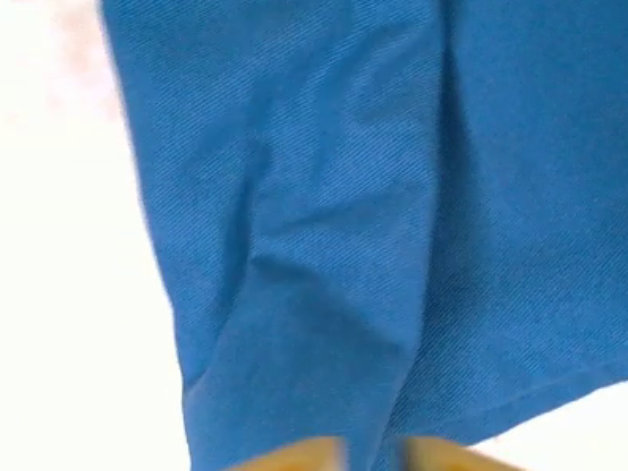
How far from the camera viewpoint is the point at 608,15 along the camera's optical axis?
0.747 ft

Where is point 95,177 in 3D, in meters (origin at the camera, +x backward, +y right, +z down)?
(-0.268, -0.091, -0.024)

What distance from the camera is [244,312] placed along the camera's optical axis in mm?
228

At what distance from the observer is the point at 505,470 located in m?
0.076

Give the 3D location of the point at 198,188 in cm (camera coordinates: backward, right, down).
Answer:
(-23.5, -4.2, -1.7)

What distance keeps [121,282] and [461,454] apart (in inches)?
8.39

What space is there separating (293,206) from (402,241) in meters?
0.043

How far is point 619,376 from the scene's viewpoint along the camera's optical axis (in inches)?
9.67

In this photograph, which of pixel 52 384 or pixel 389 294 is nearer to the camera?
pixel 389 294

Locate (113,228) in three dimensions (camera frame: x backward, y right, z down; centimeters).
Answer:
(-26.9, -8.4, -0.3)

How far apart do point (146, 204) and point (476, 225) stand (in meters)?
0.127

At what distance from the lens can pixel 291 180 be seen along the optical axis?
0.753 feet

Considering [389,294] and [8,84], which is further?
[8,84]

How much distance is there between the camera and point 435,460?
8.0 centimetres

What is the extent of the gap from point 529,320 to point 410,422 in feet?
0.203

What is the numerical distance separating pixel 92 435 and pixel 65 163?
117 millimetres

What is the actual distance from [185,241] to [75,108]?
3.16 inches

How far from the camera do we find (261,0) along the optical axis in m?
0.229

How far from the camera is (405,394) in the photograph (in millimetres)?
226

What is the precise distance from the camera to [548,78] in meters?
0.233
